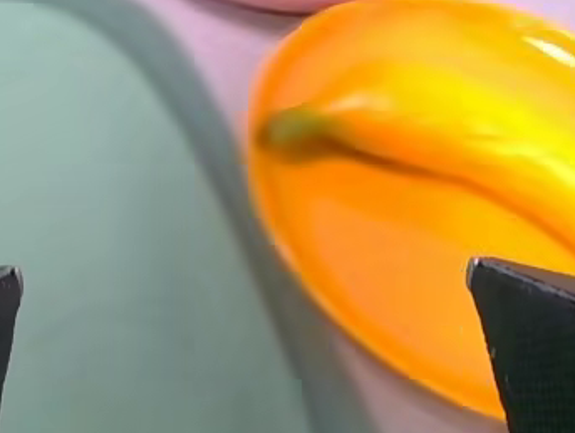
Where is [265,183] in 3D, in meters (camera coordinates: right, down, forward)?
(-0.008, -0.011, 0.236)

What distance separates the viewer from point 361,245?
238mm

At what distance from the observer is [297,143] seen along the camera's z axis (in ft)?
0.86

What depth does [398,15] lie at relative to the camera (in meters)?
0.31

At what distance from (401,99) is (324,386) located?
0.12 meters

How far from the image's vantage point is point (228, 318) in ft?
0.69

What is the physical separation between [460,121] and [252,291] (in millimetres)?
115

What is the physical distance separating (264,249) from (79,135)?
0.08m

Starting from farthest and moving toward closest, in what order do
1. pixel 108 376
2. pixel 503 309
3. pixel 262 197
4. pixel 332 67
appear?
pixel 332 67 → pixel 262 197 → pixel 108 376 → pixel 503 309

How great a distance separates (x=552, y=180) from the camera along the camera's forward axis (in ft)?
0.90

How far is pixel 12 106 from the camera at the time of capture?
23.7 cm

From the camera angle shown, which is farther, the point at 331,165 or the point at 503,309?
the point at 331,165

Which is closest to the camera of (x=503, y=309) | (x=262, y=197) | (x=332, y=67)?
(x=503, y=309)

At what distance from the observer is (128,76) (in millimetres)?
260

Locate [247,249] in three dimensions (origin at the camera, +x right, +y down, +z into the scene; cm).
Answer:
(-1.4, 1.1, 22.7)

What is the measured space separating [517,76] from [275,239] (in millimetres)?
157

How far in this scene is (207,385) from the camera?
0.20m

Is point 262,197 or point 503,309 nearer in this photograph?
point 503,309

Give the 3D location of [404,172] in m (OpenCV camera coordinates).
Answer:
(0.045, -0.017, 0.268)

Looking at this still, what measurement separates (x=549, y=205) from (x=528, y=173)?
0.047 feet

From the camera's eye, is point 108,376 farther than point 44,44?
No

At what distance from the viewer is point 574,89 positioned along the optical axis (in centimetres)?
31.7

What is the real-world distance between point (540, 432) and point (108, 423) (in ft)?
0.42
